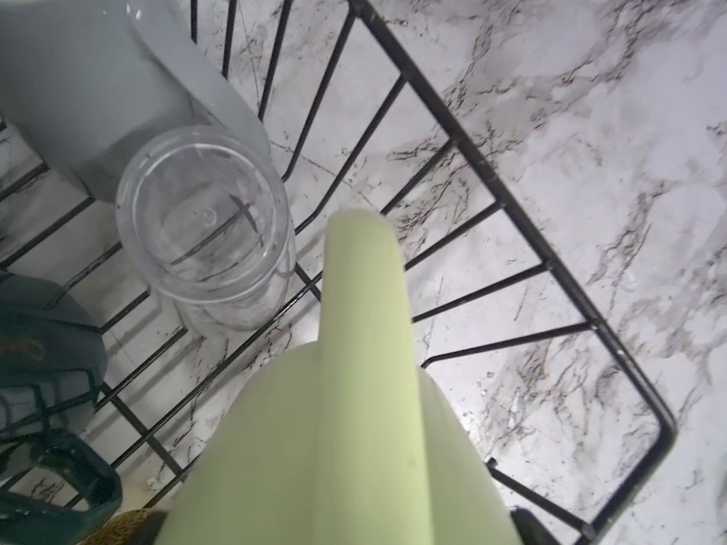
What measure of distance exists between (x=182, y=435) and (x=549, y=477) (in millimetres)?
233

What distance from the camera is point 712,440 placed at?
29.6cm

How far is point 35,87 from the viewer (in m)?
0.11

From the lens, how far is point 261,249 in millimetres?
133

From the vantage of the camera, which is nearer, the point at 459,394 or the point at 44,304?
the point at 44,304

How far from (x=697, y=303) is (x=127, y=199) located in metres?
0.37

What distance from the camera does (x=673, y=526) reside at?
27.7cm

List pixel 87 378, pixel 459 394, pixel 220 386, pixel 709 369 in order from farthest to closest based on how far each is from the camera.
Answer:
pixel 709 369, pixel 459 394, pixel 220 386, pixel 87 378

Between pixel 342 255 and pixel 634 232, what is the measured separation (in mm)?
307

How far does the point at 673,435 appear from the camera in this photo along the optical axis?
0.471 ft

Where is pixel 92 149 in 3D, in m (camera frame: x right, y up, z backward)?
(-0.096, 0.040, -0.135)

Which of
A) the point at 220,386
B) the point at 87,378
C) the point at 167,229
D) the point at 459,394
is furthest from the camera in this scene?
the point at 459,394

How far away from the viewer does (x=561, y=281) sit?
0.14 m

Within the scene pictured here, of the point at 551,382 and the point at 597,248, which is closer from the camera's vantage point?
the point at 551,382

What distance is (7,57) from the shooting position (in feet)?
0.34

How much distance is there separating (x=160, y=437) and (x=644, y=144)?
0.38 m

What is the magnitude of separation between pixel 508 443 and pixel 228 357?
0.603 feet

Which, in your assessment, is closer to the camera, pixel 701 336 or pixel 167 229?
pixel 167 229

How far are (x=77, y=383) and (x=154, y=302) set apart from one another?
0.07 meters

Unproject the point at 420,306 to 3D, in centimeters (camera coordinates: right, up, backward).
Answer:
(3.5, -2.2, -25.2)

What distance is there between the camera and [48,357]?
12.7 cm

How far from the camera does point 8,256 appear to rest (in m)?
0.19

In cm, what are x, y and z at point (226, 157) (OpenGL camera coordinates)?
(-4.7, 3.6, -13.3)
